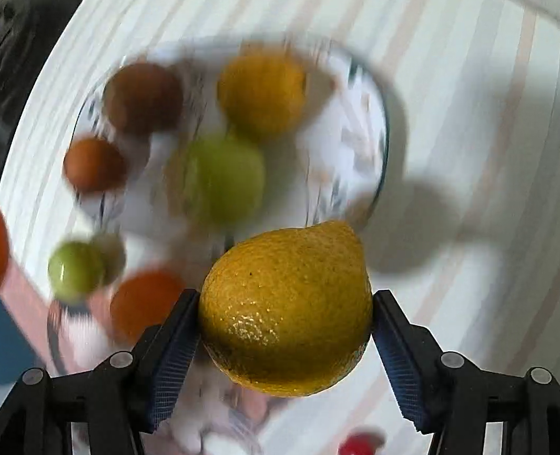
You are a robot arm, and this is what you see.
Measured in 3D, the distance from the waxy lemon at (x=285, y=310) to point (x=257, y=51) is 14.8 cm.
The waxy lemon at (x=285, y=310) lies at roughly 8.6 cm from the camera.
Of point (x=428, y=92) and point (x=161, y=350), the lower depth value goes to point (x=161, y=350).
